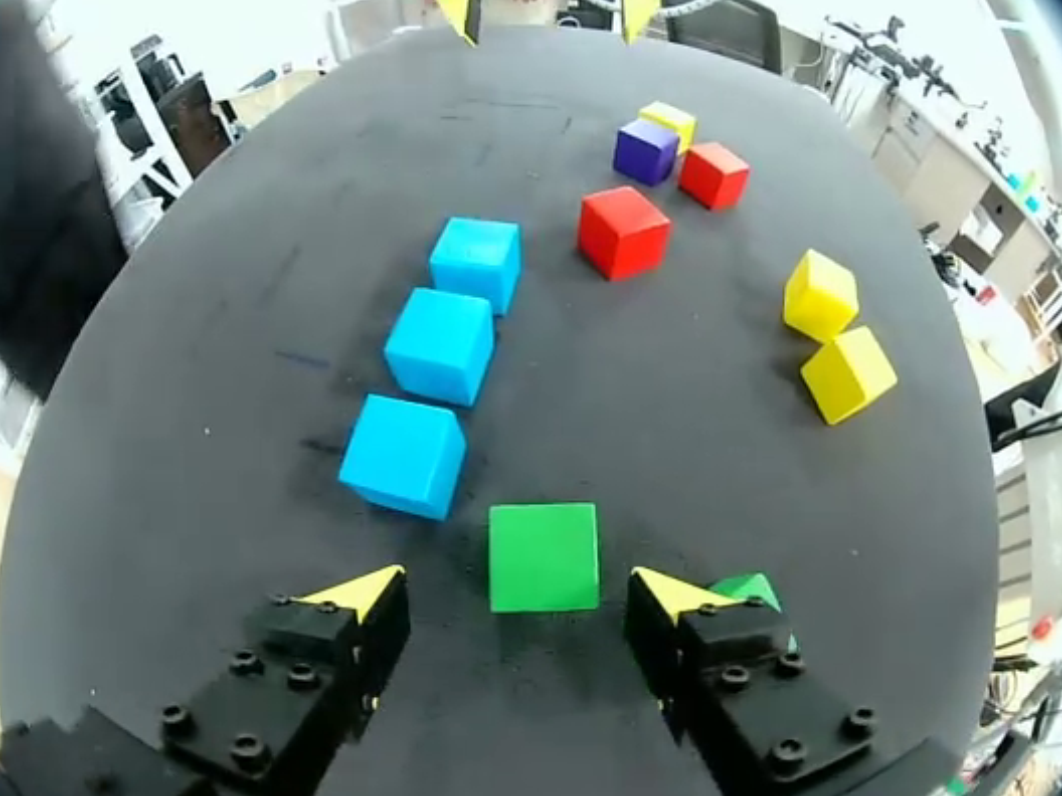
width (the green cube seen at <544, 551>):
3 centimetres
Distance (the blue cube seen at <441, 340>, the purple cube seen at <646, 145>):
18 centimetres
real distance the green cube seen at <544, 551> to the yellow cube seen at <847, 374>:
14 centimetres
